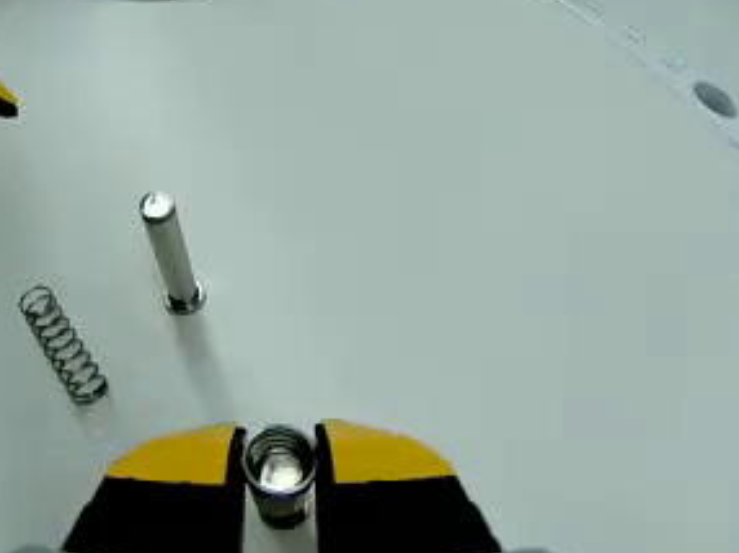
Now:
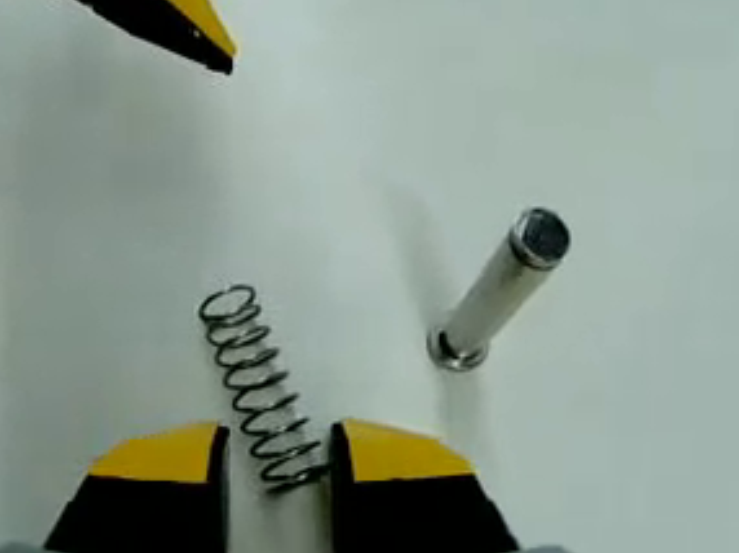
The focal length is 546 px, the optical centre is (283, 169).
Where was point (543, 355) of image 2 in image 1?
[240, 284]
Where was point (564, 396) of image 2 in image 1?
[259, 307]
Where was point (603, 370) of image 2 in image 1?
[289, 286]
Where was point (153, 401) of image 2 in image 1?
[3, 358]
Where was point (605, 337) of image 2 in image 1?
[289, 265]
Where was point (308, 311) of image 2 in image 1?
[84, 288]
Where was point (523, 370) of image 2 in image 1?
[225, 296]
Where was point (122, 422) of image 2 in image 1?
out of view
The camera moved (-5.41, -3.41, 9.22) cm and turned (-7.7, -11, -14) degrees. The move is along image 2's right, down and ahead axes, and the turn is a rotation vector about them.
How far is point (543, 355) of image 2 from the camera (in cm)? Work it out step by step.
Same point in image 1: (240, 284)
Lens distortion: too large to triangulate
Depth ~ 13.2 cm
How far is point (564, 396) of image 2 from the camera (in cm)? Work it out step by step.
Same point in image 1: (259, 307)
Lens distortion: too large to triangulate
Depth ~ 12.4 cm
